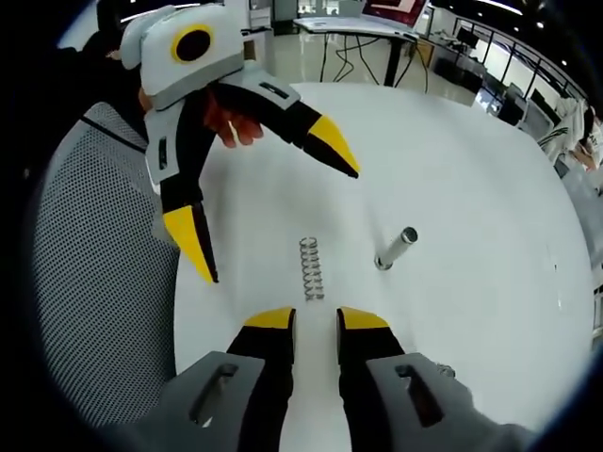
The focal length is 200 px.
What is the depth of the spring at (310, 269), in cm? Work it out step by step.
Real span ≈ 5.6 cm
Edge pixels: (306, 237), (314, 299)
Apparent span = √((314 − 306)² + (299 − 237)²) = 63 px
Distance from the camera = focal length × real span / apparent span = 200 × 5.6 / 63 = 17.8 cm
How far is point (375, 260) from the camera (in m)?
0.17
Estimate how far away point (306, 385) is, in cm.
11.7
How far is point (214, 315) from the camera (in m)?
0.14
